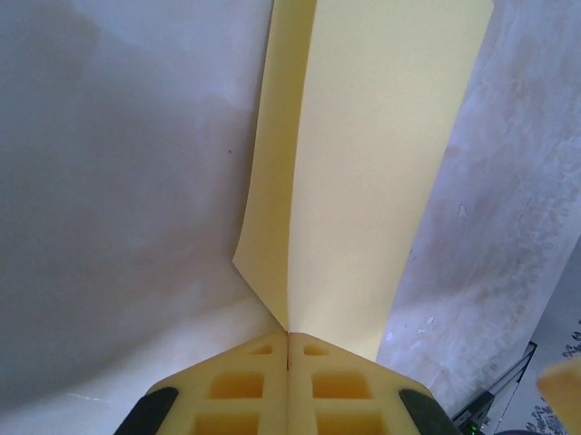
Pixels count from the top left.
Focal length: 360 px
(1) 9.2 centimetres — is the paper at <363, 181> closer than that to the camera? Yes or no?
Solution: No
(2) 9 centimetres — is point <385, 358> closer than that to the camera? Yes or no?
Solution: No
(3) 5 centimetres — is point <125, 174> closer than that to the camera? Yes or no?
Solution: No
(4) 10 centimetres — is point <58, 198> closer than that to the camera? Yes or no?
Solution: Yes
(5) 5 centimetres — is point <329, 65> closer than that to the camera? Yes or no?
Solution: No
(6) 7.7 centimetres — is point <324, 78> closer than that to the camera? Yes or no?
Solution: No
